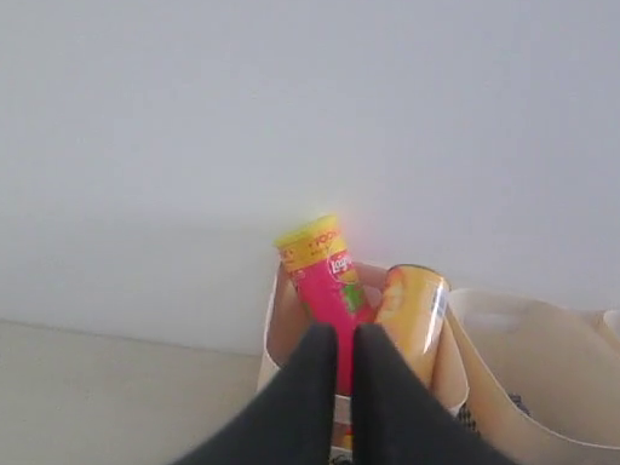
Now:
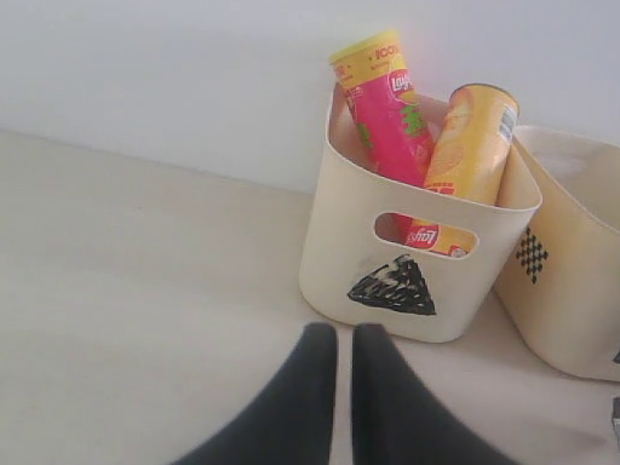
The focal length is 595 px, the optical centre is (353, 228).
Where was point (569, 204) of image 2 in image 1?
[495, 390]
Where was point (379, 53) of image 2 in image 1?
[319, 240]
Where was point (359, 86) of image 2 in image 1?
[301, 269]
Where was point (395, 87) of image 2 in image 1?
[335, 269]
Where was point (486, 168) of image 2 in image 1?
[419, 350]
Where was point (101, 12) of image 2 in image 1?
[57, 205]
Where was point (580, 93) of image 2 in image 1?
[508, 260]
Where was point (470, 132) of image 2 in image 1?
[404, 315]
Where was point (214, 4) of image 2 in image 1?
[165, 195]
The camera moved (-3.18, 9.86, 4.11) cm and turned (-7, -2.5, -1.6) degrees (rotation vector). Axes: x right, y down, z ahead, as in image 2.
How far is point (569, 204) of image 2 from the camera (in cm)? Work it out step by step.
Same point in image 1: (495, 390)
Lens distortion: small
Without the rotation = (495, 390) rotated by (7, 2.5, 1.6) degrees = (515, 320)
Parallax in y = 320 - 204 = 116 px
Pixels from centre = 320 - 228 = 92 px
Depth = (focal length * move down - pixels from centre * move ahead) / parallax = (595 * 9.86 - 92 * 4.11) / 116 = (5866.7 - 378.12) / 116 = 5488.58 / 116 = 47.3 cm
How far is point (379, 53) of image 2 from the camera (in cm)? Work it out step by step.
Same point in image 1: (319, 240)
Lens distortion: small
Without the rotation = (319, 240) rotated by (7, 2.5, 1.6) degrees = (346, 167)
Parallax in y = 167 - 53 = 114 px
Pixels from centre = 167 - 228 = -61 px
Depth = (focal length * move down - pixels from centre * move ahead) / parallax = (595 * 9.86 - (-61) * 4.11) / 114 = (5866.7 - (-250.71)) / 114 = 6117.41 / 114 = 53.7 cm
